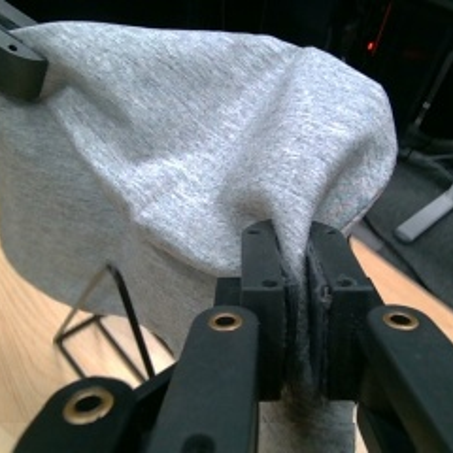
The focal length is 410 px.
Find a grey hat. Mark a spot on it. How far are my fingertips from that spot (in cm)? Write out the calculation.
Where the fingertips would meet: pixel (286, 250), depth ≈ 11.2 cm
Grey hat: pixel (185, 142), depth ≈ 16.9 cm
Ahead = object depth - fingertip depth = 16.9 - 11.2 = 5.7 cm
Right of the fingertips ≈ -3.7 cm
Down from the fingertips ≈ -4.1 cm
Straight-line distance = sqrt(ahead^2 + right^2 + down^2) = sqrt(5.7^2 + (-3.7)^2 + (-4.1)^2) = 7.9 cm
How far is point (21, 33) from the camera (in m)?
0.173
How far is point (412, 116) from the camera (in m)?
1.890
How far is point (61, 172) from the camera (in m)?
0.180
